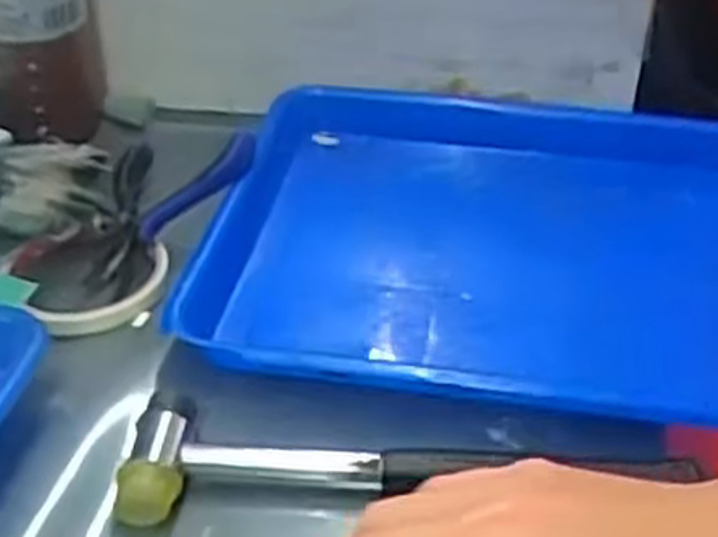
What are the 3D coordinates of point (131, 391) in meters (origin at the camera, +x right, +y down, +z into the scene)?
(-0.106, 0.057, 0.530)

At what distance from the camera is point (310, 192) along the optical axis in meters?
0.653

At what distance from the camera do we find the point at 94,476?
488mm

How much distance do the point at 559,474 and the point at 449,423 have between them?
17.3cm

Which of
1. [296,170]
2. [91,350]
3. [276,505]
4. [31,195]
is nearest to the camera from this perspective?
[276,505]

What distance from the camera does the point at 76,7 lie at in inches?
25.62

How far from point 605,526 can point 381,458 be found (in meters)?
0.170

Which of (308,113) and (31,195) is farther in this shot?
(308,113)

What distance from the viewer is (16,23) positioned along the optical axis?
0.623 meters

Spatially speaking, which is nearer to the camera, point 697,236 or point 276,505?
point 276,505

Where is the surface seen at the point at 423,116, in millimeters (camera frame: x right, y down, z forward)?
(40, -93, 678)

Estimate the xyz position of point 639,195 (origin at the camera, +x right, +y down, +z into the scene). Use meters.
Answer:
(0.164, -0.042, 0.642)

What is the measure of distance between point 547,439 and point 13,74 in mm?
374

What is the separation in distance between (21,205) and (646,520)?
397 millimetres

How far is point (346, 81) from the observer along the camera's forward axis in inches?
27.25

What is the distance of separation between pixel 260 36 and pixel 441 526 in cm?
42.8

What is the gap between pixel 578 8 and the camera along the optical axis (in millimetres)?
627

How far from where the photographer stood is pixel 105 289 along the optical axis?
1.858ft

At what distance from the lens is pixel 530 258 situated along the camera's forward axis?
2.005ft

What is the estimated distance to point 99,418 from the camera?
515 mm

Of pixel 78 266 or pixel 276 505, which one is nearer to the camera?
pixel 276 505

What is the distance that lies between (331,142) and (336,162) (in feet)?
0.050

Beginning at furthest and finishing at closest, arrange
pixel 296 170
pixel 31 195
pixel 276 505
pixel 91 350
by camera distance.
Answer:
pixel 296 170, pixel 31 195, pixel 91 350, pixel 276 505
